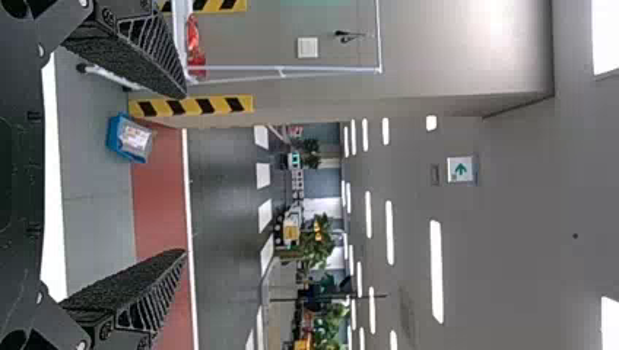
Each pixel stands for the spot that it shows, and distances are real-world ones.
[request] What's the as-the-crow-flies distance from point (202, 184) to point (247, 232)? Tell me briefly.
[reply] ~234 centimetres
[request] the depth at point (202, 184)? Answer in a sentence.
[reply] Its depth is about 336 centimetres.
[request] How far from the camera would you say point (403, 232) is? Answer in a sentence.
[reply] I'd estimate 551 centimetres.
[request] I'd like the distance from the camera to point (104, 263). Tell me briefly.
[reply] Somewhere near 171 centimetres.
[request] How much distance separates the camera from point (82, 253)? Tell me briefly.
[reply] Looks like 155 centimetres.
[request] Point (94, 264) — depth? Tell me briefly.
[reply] 163 centimetres or so.
